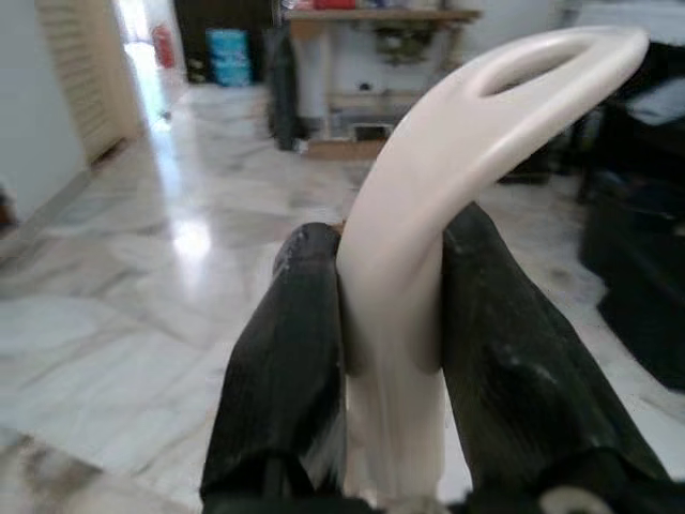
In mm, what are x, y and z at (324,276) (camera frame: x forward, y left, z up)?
(72, 3, -4)

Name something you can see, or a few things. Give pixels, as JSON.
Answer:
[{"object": "curved cream plastic dustpan handle", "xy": [429, 215]}]

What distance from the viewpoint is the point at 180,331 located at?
1172 millimetres

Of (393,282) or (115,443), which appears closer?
(393,282)

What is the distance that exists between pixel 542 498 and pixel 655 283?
114.2 centimetres

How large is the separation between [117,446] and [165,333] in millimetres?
329

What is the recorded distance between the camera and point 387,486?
3.84 inches

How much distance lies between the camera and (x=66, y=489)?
0.833m

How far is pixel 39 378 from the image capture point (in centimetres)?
103.5

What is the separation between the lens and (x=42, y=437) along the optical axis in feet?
2.987

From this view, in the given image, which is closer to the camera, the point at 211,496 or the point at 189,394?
the point at 211,496

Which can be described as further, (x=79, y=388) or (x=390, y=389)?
(x=79, y=388)

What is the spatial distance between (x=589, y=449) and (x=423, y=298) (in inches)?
1.73

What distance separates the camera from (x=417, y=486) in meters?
0.100

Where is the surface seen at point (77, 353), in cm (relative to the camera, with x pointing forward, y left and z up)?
(110.3, 67.5, -26.4)

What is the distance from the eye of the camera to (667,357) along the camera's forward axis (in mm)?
977

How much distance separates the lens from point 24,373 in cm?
104.9

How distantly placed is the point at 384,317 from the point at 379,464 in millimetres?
43
